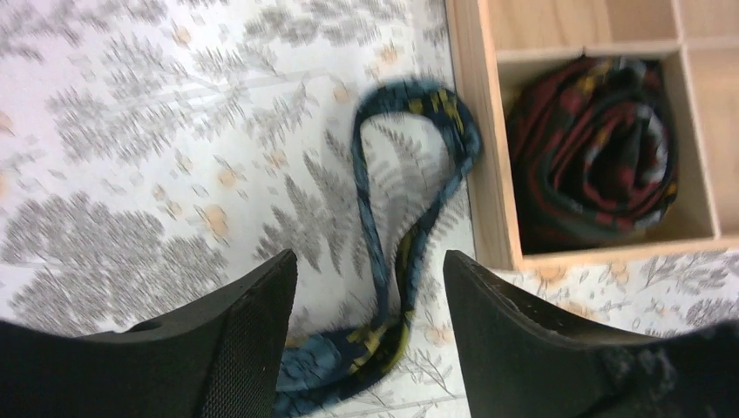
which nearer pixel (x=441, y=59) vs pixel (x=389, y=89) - pixel (x=389, y=89)
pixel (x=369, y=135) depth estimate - 24.0 cm
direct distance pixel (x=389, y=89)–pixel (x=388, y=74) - 3.6 cm
